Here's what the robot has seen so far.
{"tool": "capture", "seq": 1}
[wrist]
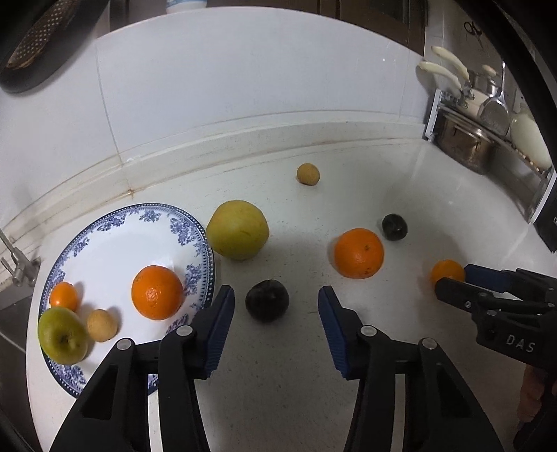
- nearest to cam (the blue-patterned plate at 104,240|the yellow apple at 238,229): the yellow apple
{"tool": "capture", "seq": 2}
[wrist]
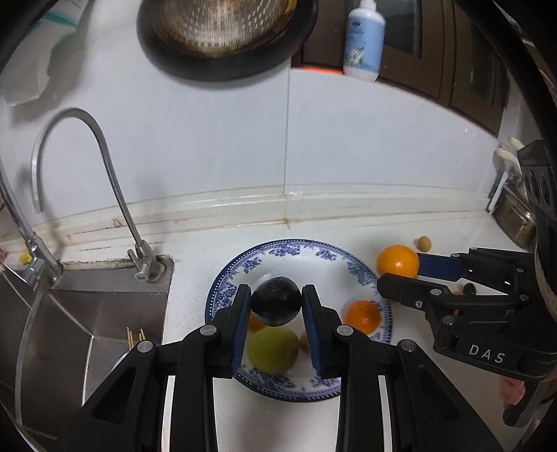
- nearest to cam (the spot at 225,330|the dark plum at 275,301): the spot at 225,330
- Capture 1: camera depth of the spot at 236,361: 0.122 m
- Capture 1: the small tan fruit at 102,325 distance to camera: 0.109 m
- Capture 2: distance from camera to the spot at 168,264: 0.294 m
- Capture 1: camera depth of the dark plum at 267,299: 0.132 m
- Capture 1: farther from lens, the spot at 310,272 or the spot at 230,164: the spot at 230,164
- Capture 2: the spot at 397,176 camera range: 0.355 m
